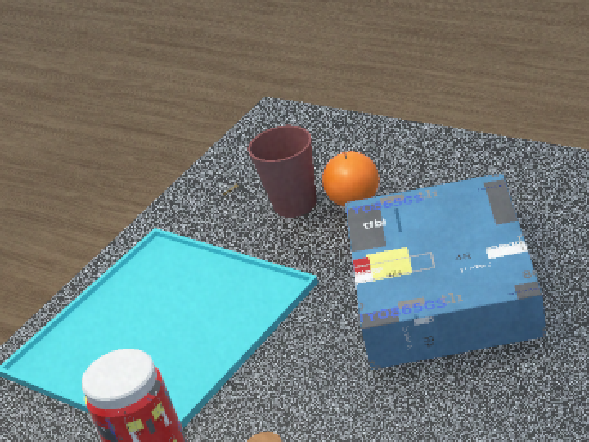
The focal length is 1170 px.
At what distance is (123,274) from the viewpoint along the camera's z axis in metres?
1.452

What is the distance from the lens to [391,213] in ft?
4.401

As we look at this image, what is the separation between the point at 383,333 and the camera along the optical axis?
120.0 centimetres

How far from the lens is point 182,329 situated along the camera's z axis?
134.4 cm

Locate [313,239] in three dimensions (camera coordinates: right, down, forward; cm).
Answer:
(2.3, 2.3, 143.3)

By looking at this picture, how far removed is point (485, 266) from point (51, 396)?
1.610ft

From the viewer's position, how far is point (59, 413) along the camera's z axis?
4.202 ft

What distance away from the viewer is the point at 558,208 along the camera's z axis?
138.2cm

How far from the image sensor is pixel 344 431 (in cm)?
116.9

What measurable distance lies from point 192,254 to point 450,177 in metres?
0.336

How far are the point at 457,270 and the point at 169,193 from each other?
488 millimetres

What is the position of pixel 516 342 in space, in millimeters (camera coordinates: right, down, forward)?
(232, 128, 1216)

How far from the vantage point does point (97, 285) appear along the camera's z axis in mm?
1437

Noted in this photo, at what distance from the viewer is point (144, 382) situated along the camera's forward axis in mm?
1066

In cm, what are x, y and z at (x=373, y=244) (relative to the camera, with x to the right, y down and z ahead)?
(8.8, 2.6, 130.2)

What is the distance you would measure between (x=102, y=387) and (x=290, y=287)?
34.5 cm
